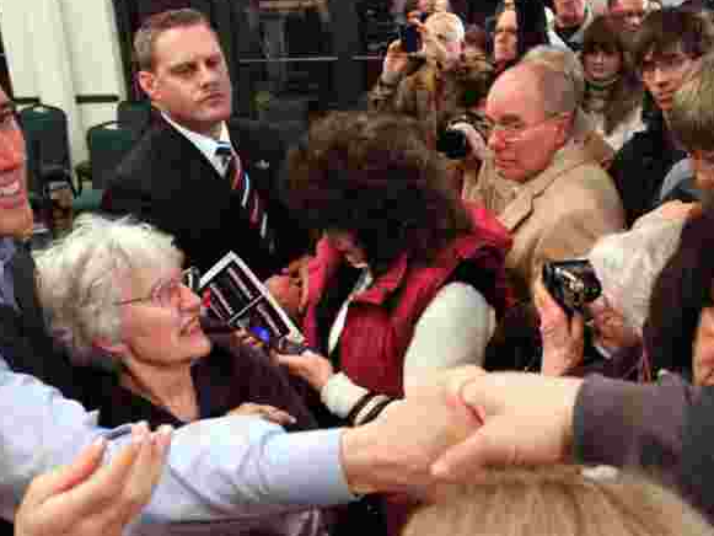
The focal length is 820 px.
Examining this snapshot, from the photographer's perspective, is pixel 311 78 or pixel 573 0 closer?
pixel 573 0

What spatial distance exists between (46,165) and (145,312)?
18.1 ft

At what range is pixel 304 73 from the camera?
8034 millimetres

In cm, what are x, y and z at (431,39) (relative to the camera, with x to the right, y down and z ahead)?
(34, -103, 379)

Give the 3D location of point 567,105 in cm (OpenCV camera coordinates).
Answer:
(60, -46, 232)

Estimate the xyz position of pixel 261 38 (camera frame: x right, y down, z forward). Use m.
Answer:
(-0.91, -2.19, 8.07)

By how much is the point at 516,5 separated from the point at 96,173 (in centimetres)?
398

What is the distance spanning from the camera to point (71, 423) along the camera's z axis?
3.55 feet

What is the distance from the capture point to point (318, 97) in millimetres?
7972

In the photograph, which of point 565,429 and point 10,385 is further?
point 10,385

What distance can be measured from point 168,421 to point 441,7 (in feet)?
15.1

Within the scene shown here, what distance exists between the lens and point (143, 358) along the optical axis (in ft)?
4.99

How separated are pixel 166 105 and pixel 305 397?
1260 mm

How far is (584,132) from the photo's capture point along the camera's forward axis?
2549 millimetres

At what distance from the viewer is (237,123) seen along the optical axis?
2880mm

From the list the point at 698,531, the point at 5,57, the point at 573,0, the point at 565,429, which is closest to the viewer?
the point at 698,531

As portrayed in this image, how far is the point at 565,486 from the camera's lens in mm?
600

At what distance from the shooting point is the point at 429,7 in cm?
570

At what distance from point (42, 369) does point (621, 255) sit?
1.07m

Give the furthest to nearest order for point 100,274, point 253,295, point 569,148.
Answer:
1. point 569,148
2. point 253,295
3. point 100,274

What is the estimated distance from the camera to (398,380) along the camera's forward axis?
6.04 feet

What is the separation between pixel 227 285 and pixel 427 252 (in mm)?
488

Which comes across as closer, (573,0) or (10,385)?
(10,385)
